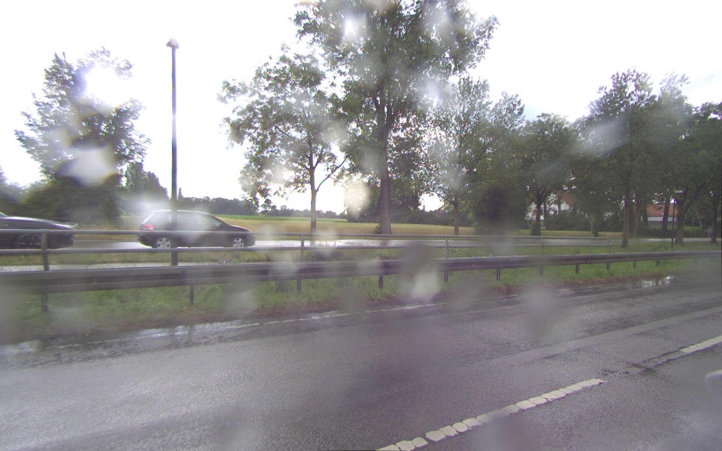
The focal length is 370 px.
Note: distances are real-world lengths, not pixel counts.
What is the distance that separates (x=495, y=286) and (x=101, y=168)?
855 centimetres

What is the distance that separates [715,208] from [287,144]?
64411 millimetres

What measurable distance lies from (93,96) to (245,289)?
19.2ft

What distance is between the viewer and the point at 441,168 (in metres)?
32.5

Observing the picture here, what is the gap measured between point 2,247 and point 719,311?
9.99 m

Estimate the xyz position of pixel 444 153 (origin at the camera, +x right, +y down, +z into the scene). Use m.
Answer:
(6.68, -5.95, 30.72)

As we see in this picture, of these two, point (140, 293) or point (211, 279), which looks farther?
point (140, 293)

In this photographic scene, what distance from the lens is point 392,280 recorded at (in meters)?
8.61

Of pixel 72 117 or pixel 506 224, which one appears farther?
pixel 506 224

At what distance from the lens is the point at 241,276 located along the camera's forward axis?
657cm

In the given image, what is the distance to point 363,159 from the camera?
93.3ft

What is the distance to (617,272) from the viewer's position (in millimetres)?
12301

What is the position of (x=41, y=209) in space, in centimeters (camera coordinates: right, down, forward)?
(-171, -10, 196)

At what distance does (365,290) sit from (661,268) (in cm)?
1297

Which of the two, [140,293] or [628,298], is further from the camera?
[628,298]

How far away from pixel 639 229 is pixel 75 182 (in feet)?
278

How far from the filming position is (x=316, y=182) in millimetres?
25318

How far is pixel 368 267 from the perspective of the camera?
7.91 metres

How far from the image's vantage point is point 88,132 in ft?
6.77

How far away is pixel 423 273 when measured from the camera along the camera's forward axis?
10.4m

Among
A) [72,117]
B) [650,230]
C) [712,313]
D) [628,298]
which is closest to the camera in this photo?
[72,117]

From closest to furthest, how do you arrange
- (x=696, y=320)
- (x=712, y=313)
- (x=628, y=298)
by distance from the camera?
(x=696, y=320) → (x=712, y=313) → (x=628, y=298)

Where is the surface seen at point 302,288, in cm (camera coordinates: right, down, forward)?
(-122, 116, 741)
